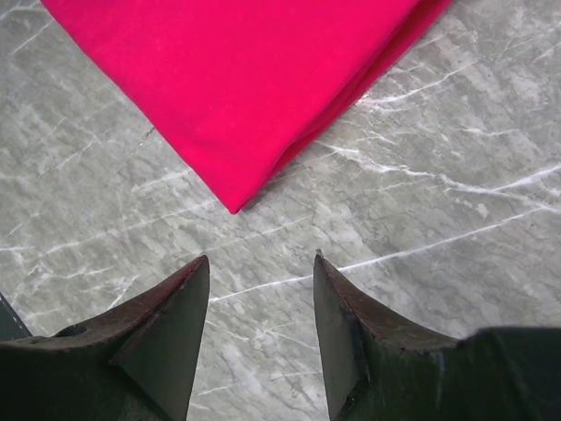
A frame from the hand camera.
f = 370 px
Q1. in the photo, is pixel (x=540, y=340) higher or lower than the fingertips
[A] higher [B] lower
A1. B

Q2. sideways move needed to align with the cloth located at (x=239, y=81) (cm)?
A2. 1.7 cm left.

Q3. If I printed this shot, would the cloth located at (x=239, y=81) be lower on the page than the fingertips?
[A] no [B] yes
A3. A

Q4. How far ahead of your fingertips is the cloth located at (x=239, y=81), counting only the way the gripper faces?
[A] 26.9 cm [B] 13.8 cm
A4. B

